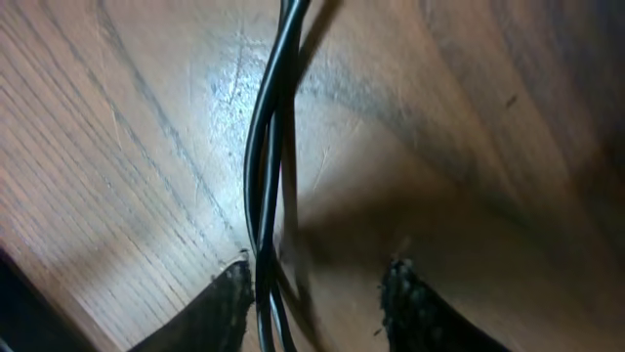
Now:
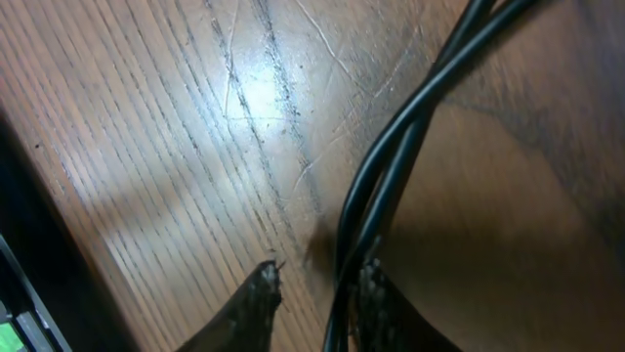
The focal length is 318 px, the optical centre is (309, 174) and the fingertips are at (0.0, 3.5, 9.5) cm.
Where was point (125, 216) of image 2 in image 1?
[83, 271]
